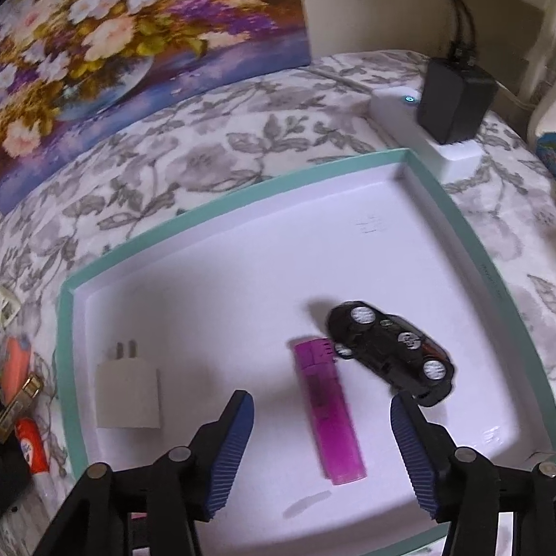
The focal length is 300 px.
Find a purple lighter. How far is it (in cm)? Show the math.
Location: (328, 412)
Edge pixels: (307, 415), (348, 404)
Apparent size = √((348 - 307)² + (415 - 404)²) = 42 px
Real size ≈ 2.3 cm
Depth = focal length · real size / apparent size = 300 · 2.3 / 42 = 16.4 cm
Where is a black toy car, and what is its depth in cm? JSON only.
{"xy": [391, 352], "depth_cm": 13.9}
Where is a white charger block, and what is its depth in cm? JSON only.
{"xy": [128, 399], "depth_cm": 14.3}
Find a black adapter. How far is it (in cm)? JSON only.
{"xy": [451, 99], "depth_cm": 15.0}
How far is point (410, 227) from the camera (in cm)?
19.7
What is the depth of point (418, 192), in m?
0.199
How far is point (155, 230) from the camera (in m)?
0.180
